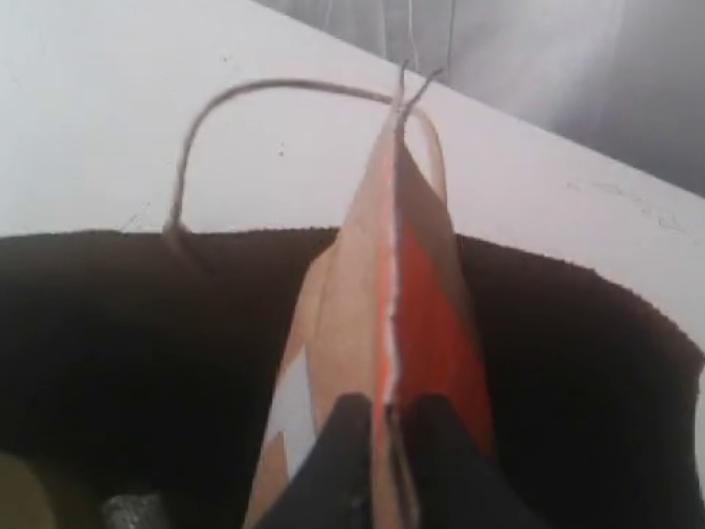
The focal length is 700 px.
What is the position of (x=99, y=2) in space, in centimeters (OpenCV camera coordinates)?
(-24.8, -25.8, 71.0)

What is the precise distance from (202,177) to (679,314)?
14.42 inches

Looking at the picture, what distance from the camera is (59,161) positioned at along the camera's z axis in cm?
59.1

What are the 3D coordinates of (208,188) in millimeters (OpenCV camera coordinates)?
(-113, -60, 560)

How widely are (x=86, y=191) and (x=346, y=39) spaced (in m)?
0.326

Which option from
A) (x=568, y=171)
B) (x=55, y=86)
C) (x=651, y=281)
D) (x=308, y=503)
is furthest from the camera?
(x=55, y=86)

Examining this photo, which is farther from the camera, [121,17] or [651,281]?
[121,17]

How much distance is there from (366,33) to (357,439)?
2.227 feet

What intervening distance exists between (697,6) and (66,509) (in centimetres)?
49.7

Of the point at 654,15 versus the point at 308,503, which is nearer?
the point at 308,503

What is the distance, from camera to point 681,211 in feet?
1.673

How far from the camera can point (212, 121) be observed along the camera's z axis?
602mm

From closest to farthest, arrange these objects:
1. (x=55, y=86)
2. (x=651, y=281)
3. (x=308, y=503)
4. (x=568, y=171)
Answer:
1. (x=308, y=503)
2. (x=651, y=281)
3. (x=568, y=171)
4. (x=55, y=86)

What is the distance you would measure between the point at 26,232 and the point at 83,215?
4.3 cm

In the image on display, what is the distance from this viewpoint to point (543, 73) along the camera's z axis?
619 mm

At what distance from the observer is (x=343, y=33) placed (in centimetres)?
74.7

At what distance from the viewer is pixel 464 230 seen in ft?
1.693

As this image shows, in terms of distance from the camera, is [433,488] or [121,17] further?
[121,17]

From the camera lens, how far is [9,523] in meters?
0.191

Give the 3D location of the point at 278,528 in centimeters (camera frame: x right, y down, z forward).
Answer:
(-0.8, 2.9, 7.9)

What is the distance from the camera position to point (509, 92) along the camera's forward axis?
2.167 feet

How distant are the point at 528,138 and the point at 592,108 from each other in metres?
0.091

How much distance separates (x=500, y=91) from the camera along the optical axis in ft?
2.184
